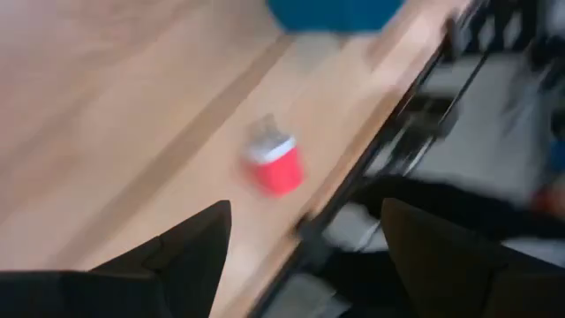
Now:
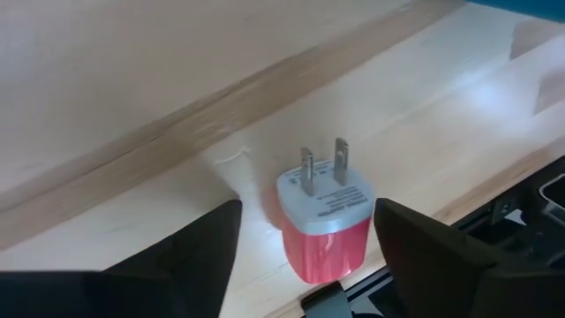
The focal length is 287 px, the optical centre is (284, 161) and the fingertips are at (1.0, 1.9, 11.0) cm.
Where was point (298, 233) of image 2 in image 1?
[262, 165]
